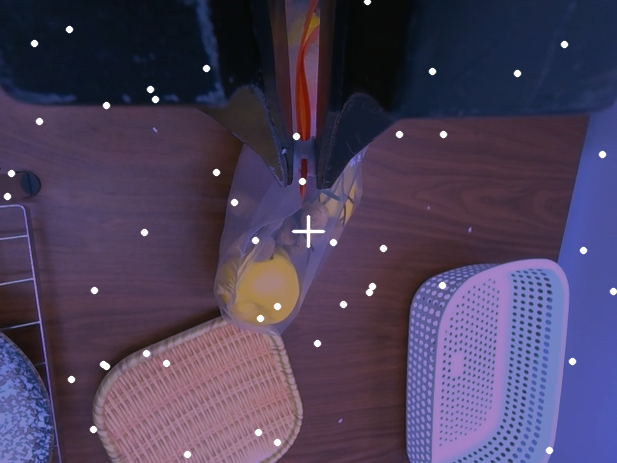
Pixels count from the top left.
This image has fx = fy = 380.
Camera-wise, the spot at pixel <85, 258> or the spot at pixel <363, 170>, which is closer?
I'd say the spot at pixel <85, 258>.
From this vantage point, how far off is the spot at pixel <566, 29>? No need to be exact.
Approximately 1 inch.
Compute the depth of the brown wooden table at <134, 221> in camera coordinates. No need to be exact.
Roughly 14 inches.
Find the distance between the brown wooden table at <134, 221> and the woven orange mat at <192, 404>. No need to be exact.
The distance is about 8 inches.
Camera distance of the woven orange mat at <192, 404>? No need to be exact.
Roughly 16 inches from the viewpoint.
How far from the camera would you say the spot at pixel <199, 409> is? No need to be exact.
That's 16 inches.
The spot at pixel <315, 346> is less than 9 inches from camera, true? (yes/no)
No
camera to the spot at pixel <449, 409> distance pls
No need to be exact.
The spot at pixel <449, 409> sits about 23 inches away.
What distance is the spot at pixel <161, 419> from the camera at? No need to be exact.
The camera is 15 inches from the spot at pixel <161, 419>.
